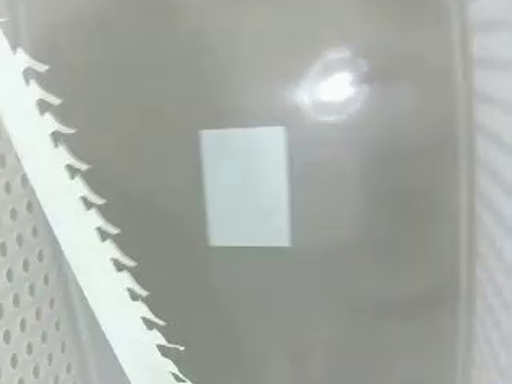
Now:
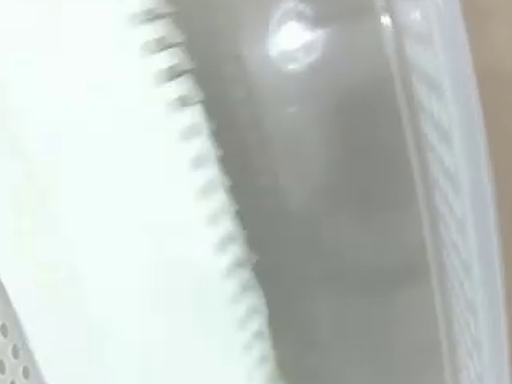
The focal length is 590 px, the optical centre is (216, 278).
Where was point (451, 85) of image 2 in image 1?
out of view
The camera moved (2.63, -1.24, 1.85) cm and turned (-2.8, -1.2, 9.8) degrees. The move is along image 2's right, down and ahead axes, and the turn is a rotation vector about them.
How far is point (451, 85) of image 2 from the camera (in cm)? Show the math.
In image 1: out of view, so can't triangulate
Depth ≈ 11.3 cm
